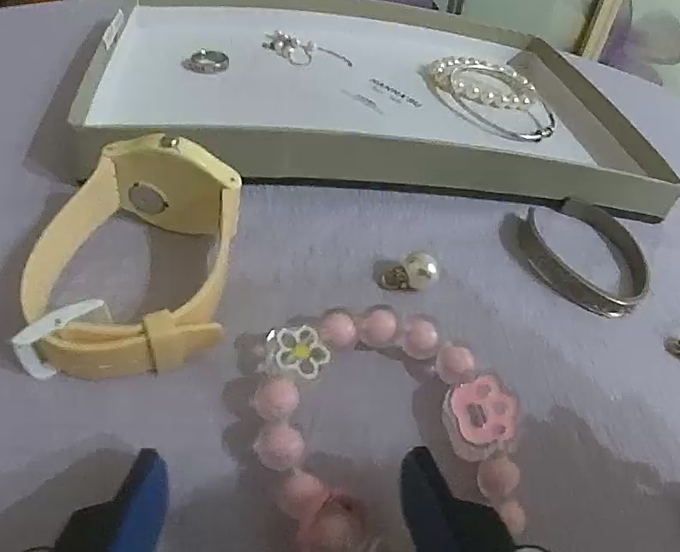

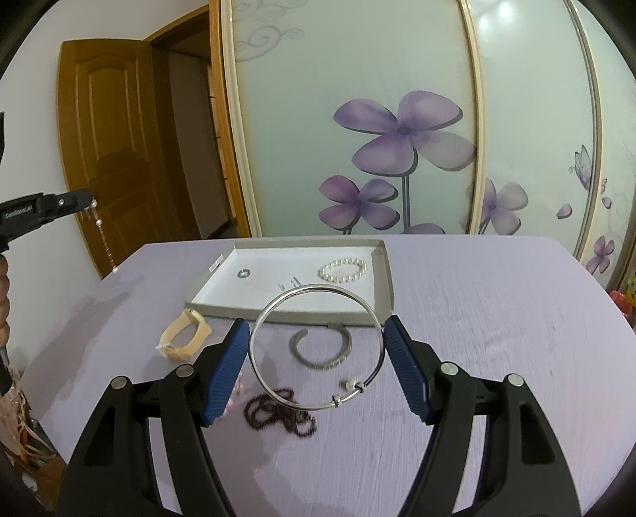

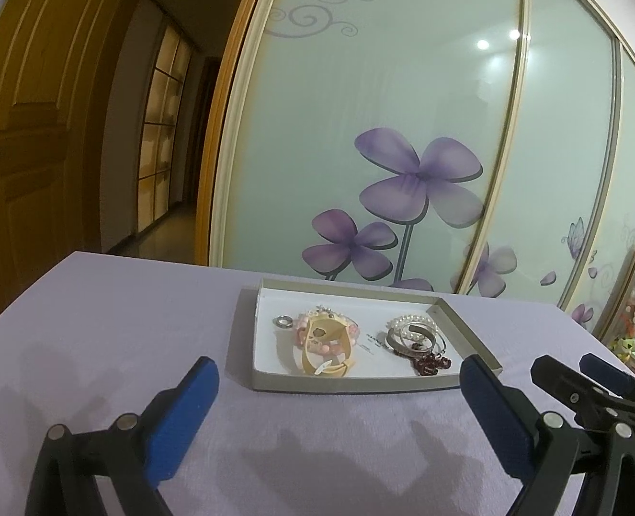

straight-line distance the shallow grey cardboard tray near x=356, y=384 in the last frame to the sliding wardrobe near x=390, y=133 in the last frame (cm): 68.7
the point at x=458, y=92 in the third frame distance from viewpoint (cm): 70.3
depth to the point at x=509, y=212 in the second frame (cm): 75.0
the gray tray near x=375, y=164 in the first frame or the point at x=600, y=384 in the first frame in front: point at x=600, y=384 in the first frame
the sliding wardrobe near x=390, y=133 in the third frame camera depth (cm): 74.1
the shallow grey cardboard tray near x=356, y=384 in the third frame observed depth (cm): 25.9
